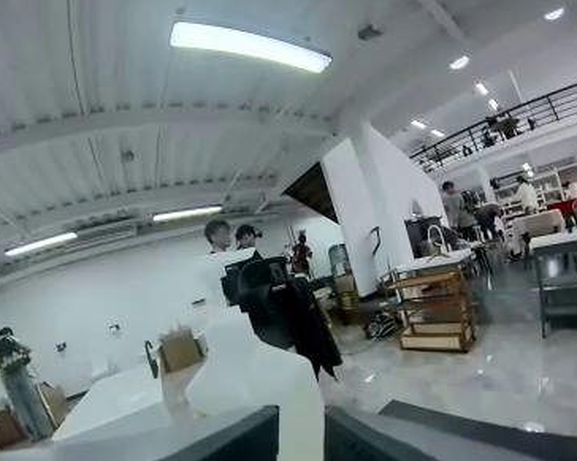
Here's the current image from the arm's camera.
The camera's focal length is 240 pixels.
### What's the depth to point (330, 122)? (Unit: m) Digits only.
3.35

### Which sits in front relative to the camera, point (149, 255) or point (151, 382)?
point (151, 382)

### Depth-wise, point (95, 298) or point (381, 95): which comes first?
point (381, 95)

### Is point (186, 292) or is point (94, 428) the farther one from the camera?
point (186, 292)

